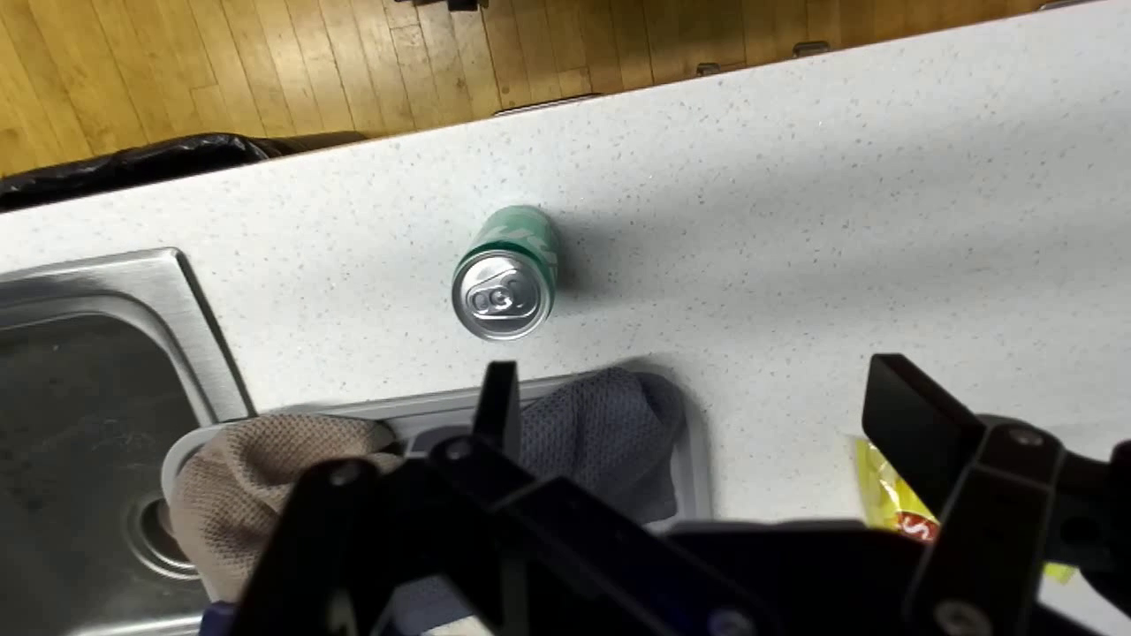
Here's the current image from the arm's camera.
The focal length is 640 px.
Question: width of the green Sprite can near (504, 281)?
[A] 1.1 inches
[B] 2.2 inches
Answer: B

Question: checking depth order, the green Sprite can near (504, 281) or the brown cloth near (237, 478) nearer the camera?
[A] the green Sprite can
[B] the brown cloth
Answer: A

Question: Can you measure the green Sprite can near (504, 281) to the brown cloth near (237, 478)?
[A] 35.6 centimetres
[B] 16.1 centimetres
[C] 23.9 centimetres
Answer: C

